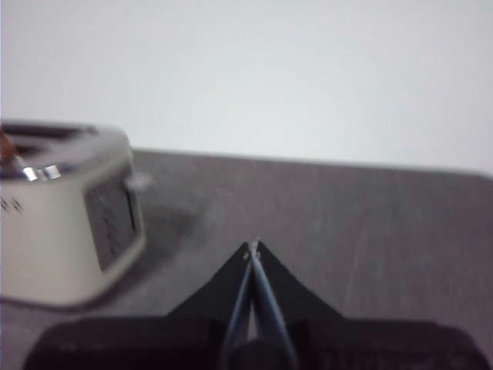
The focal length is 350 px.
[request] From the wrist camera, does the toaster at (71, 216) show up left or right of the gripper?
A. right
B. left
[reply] B.
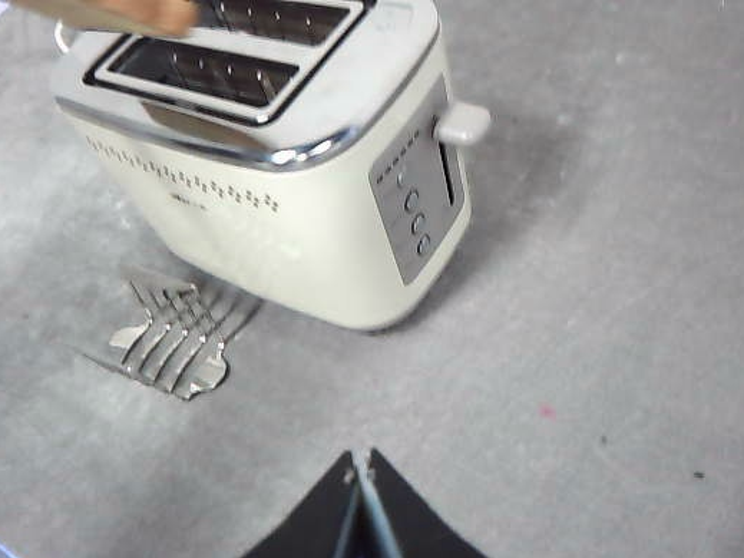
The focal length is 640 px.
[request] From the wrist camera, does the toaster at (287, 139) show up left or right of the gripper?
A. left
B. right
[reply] A.
